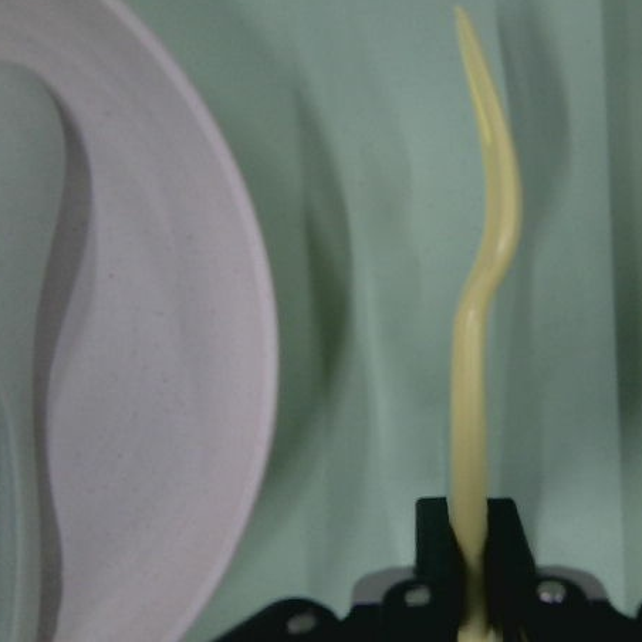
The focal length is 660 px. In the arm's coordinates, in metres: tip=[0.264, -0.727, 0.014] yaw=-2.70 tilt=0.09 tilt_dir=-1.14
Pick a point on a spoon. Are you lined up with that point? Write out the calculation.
Spoon: at (10, 124)
Spot straight below the gripper: (462, 523)
Error right in the image ~ -0.109 m
Error up in the image ~ 0.104 m
Image right, in the arm's axes = (cos(yaw), sin(yaw)) = (cos(-2.70), sin(-2.70)) = (-0.904, -0.427)
Image up, in the arm's axes = (-sin(yaw), cos(yaw)) = (0.427, -0.904)
Move = error right * image right + error up * image up = -0.109 * (-0.904, -0.427) + 0.104 * (0.427, -0.904) = (0.143, -0.047) m
New position = tip + move = (0.264, -0.727) + (0.143, -0.047) = (0.407, -0.774) m
Distance to move = sqrt(0.143**2 + (-0.047)**2) = 0.151 m
Lined up (within 0.02 m)? 0.151 >= 0.02, so no
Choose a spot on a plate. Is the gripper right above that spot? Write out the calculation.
Plate: at (155, 351)
Spot straight below the gripper: (462, 523)
Error right in the image ~ -0.078 m
Error up in the image ~ 0.047 m
Image right, in the arm's axes = (cos(yaw), sin(yaw)) = (cos(-2.70), sin(-2.70)) = (-0.904, -0.427)
Image up, in the arm's axes = (-sin(yaw), cos(yaw)) = (0.427, -0.904)
Move = error right * image right + error up * image up = -0.078 * (-0.904, -0.427) + 0.047 * (0.427, -0.904) = (0.091, -0.009) m
New position = tip + move = (0.264, -0.727) + (0.091, -0.009) = (0.355, -0.736) m
Distance to move = sqrt(0.091**2 + (-0.009)**2) = 0.091 m
Lined up (within 0.02 m)? 0.091 >= 0.02, so no
